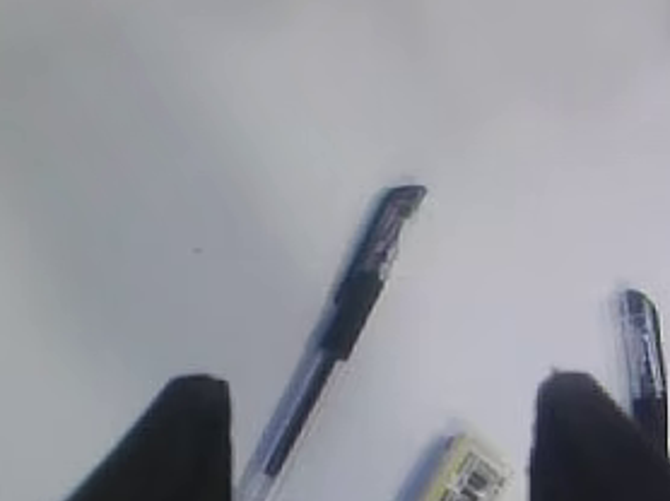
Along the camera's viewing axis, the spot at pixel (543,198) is 431 mm out.
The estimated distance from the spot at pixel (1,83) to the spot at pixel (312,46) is 107 mm.
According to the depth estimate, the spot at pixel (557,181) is 435 mm from the camera.
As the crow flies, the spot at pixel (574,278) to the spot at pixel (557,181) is 36 mm.
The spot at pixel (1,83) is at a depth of 376 mm.
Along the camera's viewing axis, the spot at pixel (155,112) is 390 mm out.
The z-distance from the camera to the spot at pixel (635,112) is 454 mm.
